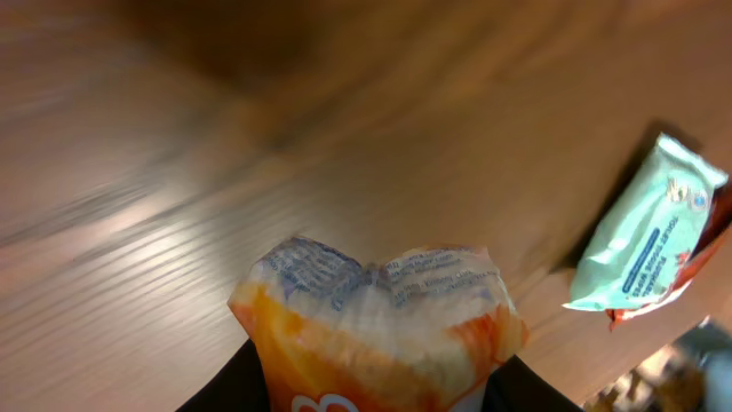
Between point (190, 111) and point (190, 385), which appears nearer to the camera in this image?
point (190, 111)

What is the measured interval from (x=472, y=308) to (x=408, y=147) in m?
0.116

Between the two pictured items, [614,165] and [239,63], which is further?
[614,165]

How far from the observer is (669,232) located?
25.0cm

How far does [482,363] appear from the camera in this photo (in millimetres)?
62

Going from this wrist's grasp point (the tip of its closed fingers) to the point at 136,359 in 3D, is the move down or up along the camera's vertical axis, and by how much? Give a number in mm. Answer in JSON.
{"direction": "down", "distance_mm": 35}

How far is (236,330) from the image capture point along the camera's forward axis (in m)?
0.180

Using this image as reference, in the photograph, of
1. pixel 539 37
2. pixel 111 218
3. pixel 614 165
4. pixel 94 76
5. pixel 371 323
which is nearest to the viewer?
pixel 371 323

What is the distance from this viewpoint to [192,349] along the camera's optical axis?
0.174 metres

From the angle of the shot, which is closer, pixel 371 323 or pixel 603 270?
pixel 371 323

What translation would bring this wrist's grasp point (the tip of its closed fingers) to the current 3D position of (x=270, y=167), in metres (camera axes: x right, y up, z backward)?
(-0.037, 0.050, -0.054)

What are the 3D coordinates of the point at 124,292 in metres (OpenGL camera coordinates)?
(-0.096, -0.035, -0.148)

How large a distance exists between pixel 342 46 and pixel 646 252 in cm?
24.8

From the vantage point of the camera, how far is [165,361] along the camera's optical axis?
6.74 inches

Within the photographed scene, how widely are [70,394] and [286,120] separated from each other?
0.494 ft

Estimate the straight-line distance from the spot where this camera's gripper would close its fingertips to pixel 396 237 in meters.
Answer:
0.102

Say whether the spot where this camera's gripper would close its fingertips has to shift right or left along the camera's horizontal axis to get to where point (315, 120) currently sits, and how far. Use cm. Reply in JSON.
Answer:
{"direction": "left", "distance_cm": 1.9}

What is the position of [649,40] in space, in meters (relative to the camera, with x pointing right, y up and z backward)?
(0.159, 0.091, -0.204)

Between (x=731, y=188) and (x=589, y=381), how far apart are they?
24.5 cm

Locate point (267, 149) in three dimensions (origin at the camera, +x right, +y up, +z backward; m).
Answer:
(-0.037, 0.021, -0.145)

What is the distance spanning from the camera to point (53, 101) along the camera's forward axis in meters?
0.111

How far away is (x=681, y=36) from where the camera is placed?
0.698ft

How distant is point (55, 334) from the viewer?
0.473ft

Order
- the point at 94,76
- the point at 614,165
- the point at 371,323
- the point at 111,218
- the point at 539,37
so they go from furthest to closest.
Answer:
the point at 614,165 → the point at 539,37 → the point at 111,218 → the point at 94,76 → the point at 371,323

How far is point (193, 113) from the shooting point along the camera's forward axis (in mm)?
129

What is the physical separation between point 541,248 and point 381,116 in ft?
0.537

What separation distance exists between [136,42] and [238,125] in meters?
0.039
